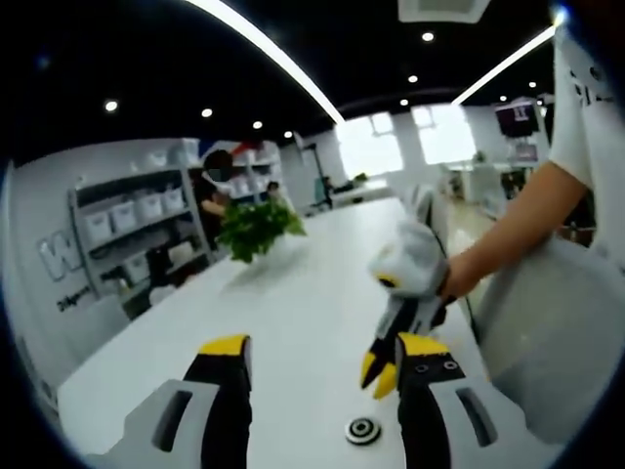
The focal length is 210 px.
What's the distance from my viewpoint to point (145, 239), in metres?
1.93 m
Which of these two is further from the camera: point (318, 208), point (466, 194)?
Point (466, 194)
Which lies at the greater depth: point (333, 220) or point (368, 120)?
Point (368, 120)
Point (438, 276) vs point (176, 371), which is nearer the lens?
Point (438, 276)
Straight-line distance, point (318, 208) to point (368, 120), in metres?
3.93 m
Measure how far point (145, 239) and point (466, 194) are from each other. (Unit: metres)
5.91 m
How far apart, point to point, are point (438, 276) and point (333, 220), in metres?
1.32 m
